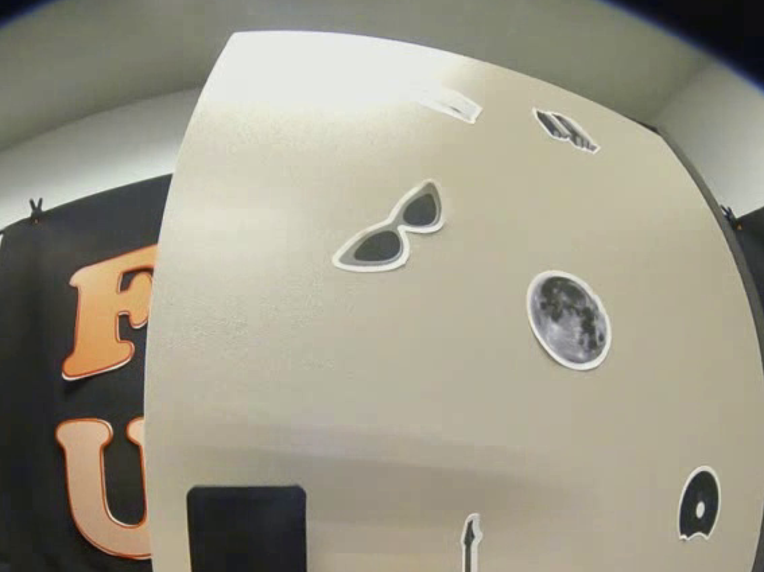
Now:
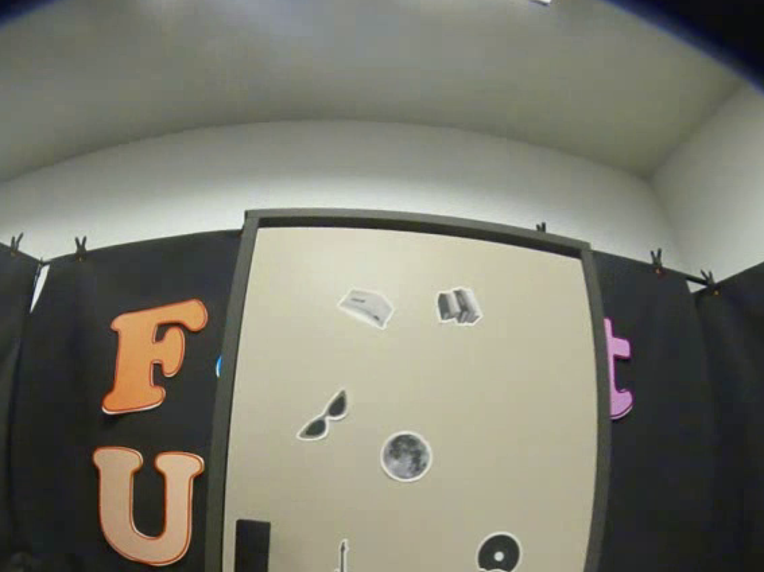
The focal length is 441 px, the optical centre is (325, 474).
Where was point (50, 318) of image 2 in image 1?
[4, 285]
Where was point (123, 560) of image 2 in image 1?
[102, 555]
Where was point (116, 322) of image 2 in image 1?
[75, 277]
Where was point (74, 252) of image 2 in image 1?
[30, 215]
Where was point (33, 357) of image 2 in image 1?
out of view
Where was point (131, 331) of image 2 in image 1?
[92, 285]
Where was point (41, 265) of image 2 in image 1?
out of view
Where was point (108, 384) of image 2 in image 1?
[68, 346]
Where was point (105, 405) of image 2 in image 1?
[65, 371]
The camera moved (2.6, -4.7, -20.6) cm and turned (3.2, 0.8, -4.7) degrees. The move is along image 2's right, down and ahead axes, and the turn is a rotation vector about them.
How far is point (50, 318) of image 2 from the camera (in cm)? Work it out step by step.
Same point in image 1: (4, 285)
Lens distortion: too large to triangulate
Estimated depth ≈ 98.4 cm
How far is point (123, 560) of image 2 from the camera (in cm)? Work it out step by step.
Same point in image 1: (102, 555)
Lens distortion: too large to triangulate
Estimated depth ≈ 92.3 cm
